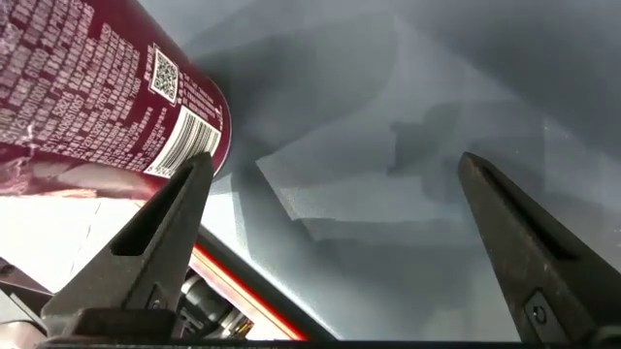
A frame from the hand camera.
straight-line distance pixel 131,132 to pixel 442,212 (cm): 12
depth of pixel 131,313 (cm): 6
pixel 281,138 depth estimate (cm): 14
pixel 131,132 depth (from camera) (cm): 9
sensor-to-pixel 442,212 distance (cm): 14
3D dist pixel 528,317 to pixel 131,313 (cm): 9
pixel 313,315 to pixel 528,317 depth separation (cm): 5
